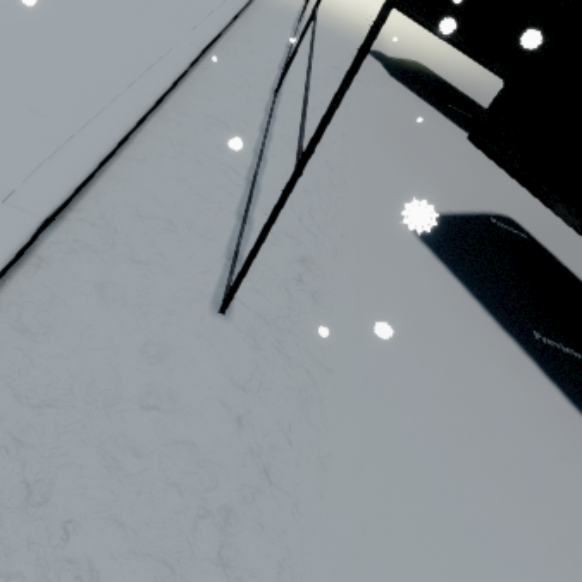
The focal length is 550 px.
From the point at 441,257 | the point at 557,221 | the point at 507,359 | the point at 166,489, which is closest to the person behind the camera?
the point at 166,489

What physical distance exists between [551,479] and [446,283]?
2.35 metres

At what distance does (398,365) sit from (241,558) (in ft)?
8.04

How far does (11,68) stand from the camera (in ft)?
17.3

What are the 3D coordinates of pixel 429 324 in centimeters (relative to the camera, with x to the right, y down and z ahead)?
(140, 31, 587)

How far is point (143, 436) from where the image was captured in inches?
134

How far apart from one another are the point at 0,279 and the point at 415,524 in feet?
10.9

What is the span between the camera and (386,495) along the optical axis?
13.5ft

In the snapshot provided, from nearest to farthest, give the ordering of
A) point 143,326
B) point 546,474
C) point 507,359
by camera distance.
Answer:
point 143,326 → point 546,474 → point 507,359

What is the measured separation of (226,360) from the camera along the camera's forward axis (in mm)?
4112

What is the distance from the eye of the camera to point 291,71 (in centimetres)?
937

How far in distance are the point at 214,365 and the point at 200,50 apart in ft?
18.6

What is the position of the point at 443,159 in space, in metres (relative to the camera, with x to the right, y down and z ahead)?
(2.67, -2.37, 9.76)

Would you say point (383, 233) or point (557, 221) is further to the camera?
point (557, 221)

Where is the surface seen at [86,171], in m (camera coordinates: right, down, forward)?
(-1.80, -1.06, 4.64)

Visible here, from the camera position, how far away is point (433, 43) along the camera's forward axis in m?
17.5

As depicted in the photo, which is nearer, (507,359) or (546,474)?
(546,474)

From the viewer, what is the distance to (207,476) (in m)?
3.44

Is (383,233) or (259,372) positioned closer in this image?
(259,372)

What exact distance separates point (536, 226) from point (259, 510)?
7.57 m

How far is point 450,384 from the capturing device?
5326 mm

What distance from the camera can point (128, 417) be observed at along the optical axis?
3.45 meters

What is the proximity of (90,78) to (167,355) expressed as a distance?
12.2 ft
